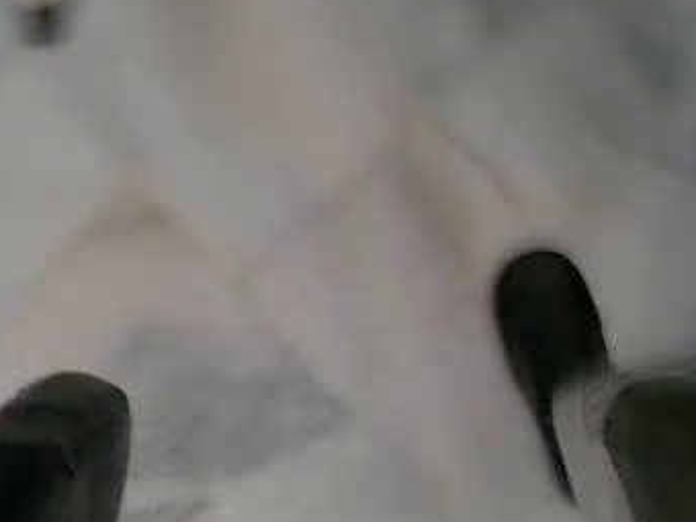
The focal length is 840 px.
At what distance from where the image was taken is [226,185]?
2.115ft

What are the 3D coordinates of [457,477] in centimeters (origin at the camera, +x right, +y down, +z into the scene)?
(8.0, 16.1, 60.8)

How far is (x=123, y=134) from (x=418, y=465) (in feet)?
1.113

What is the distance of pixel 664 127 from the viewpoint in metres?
0.631

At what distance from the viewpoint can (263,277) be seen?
2.082ft

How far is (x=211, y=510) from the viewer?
2.019ft

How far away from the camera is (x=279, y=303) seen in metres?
0.631

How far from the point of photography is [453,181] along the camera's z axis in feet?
2.084

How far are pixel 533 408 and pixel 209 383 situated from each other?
241 mm

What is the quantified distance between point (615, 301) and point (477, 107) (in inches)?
6.89

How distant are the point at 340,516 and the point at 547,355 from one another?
192mm

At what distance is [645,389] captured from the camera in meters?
0.096

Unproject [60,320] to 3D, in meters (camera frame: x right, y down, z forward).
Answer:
(-0.224, 0.047, 0.640)

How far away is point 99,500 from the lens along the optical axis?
8.2cm

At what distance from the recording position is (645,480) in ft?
0.304

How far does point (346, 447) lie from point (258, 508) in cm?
8.1

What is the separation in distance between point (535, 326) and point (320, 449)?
18.1 centimetres

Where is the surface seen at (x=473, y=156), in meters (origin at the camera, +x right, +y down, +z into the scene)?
(0.092, -0.075, 0.637)
